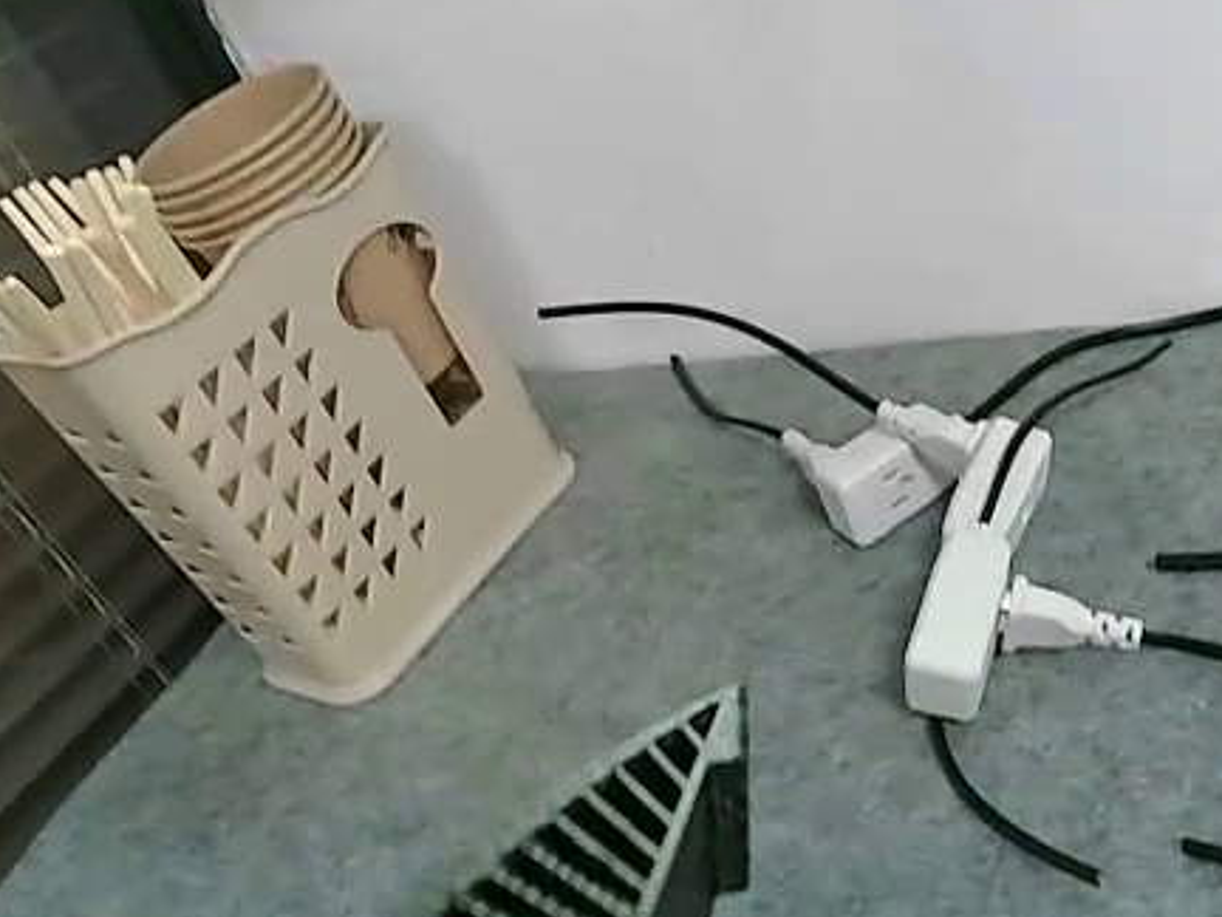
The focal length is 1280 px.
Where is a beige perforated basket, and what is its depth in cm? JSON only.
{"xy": [270, 445], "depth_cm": 41.5}
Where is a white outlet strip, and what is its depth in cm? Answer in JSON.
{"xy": [974, 570], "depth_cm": 35.8}
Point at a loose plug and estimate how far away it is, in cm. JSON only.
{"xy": [864, 482], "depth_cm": 42.5}
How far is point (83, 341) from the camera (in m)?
0.375
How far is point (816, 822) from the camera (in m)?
0.353
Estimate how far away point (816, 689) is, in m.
0.393
